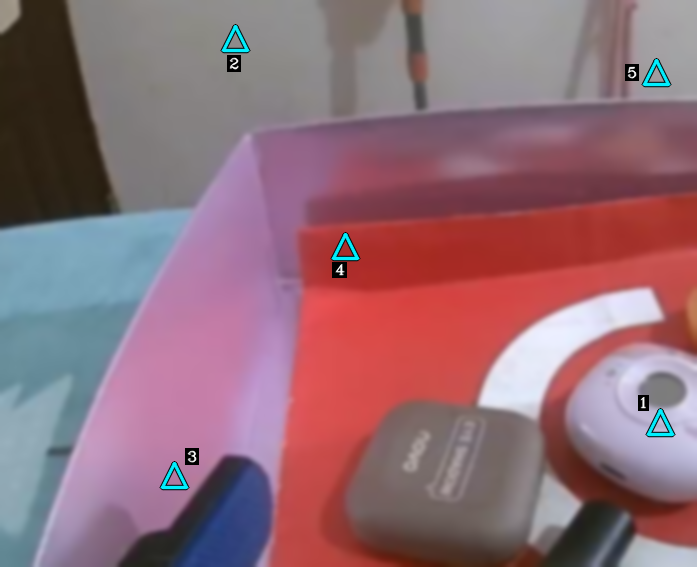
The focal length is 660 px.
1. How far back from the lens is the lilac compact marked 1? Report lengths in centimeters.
15.5
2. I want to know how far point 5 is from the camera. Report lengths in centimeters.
111.8
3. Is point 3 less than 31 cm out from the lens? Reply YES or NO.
YES.
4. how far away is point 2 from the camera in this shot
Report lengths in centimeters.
119.1
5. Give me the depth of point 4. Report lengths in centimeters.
25.5
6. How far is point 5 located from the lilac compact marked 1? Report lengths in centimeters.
117.3
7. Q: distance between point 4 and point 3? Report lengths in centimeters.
12.6
